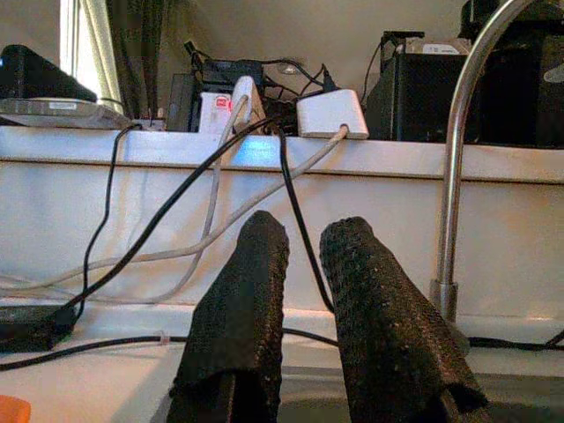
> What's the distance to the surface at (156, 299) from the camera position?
approximately 0.409 m
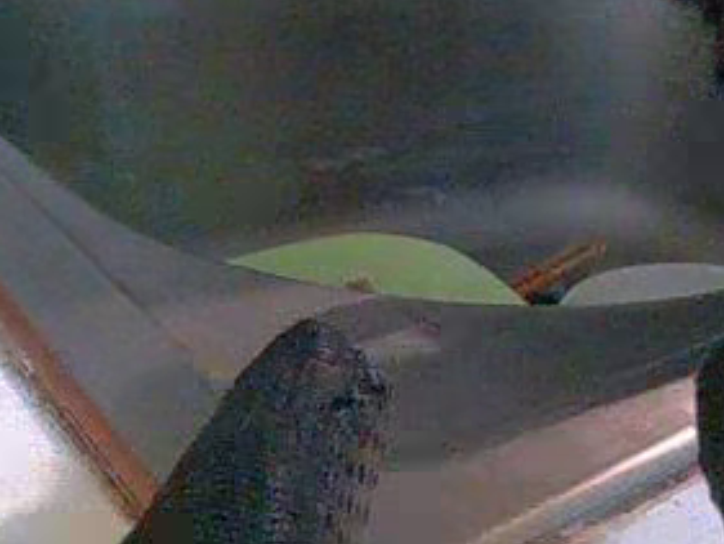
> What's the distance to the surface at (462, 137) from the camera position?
approximately 0.611 m
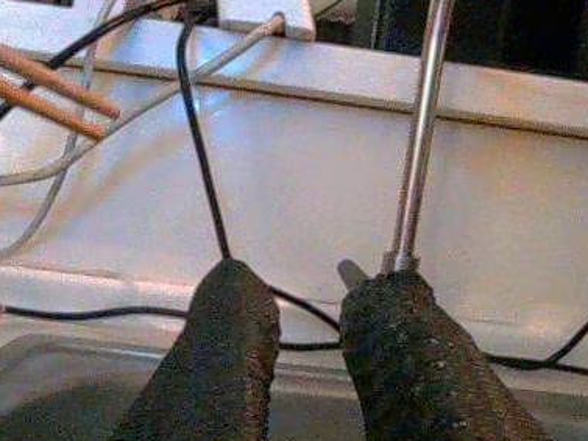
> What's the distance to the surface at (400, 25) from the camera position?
approximately 0.575 m
